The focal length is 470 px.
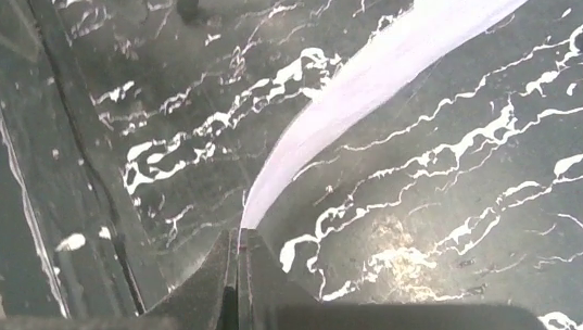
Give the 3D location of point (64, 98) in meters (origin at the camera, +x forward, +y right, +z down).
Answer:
(0.452, -0.227, -0.067)

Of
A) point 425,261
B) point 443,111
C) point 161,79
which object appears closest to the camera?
point 425,261

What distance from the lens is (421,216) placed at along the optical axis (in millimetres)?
395

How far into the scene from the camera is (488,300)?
376 millimetres

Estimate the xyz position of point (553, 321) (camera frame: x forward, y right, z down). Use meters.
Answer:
(0.369, 0.196, 0.119)

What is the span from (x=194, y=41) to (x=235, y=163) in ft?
0.42

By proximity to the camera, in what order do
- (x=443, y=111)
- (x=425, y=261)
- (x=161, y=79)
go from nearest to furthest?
(x=425, y=261) < (x=443, y=111) < (x=161, y=79)

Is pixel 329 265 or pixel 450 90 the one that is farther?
pixel 450 90

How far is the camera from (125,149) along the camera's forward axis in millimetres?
430

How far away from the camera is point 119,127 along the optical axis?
0.44 meters

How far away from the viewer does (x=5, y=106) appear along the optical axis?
0.45 m

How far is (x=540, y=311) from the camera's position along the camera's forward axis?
0.37m

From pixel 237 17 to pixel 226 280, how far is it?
0.40 m

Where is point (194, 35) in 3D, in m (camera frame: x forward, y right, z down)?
(0.453, -0.095, -0.126)

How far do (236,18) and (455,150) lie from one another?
0.766ft

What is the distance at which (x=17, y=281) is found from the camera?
16.00 inches

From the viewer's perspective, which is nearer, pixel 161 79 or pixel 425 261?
pixel 425 261

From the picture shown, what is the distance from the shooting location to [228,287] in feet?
0.31

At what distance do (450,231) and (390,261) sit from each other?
0.05 meters

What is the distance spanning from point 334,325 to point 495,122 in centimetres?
41.2

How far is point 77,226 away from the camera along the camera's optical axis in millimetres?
419

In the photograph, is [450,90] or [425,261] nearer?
[425,261]

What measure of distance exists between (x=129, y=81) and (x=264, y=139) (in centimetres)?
14.7
